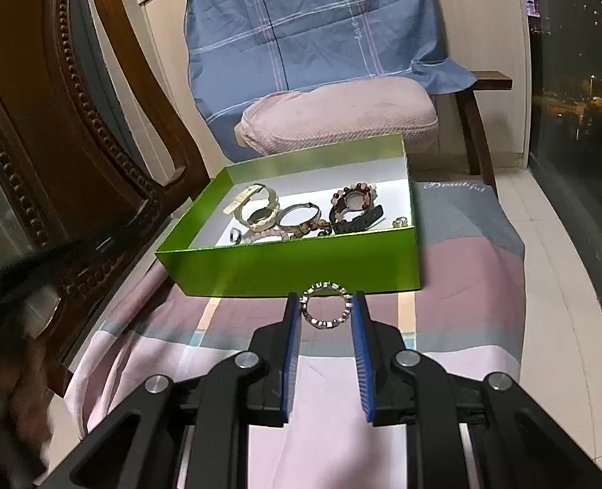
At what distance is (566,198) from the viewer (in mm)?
716

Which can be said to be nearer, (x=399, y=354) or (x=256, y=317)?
(x=399, y=354)

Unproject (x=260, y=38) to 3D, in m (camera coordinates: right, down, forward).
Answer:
(-0.163, -0.735, 0.904)

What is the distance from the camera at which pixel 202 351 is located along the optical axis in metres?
0.28

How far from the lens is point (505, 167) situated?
3.469 ft

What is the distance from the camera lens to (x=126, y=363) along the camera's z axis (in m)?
0.29

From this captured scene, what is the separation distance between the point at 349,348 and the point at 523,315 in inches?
6.60

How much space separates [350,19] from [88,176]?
95.1 centimetres

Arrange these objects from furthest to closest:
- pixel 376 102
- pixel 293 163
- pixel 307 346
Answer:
pixel 376 102, pixel 293 163, pixel 307 346

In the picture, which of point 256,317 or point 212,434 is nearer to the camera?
point 212,434

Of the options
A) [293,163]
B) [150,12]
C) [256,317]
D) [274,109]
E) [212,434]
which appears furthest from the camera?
[150,12]

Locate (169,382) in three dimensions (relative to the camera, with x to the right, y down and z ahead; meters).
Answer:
(-0.035, 0.036, 0.068)

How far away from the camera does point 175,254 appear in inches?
11.92

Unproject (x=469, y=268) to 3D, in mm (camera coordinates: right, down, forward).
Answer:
(155, 24, 250)

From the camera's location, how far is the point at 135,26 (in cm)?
95.6

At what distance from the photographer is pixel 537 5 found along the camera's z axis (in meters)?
0.55

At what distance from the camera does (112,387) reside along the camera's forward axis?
10.30 inches

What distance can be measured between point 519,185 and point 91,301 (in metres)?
1.32

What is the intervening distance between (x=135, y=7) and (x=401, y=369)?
5.280ft

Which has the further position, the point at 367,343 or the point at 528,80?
the point at 528,80

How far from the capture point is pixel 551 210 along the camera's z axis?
2.623 feet

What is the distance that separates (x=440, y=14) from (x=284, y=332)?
111.8cm

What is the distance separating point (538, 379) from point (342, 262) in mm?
592
